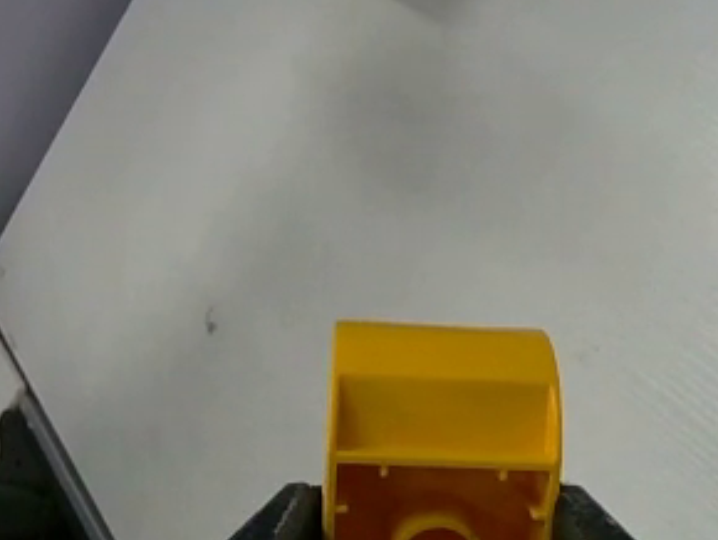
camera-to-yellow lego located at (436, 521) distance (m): 0.126
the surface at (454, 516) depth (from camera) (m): 0.127
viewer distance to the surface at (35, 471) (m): 0.642
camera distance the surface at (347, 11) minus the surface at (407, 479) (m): 0.451
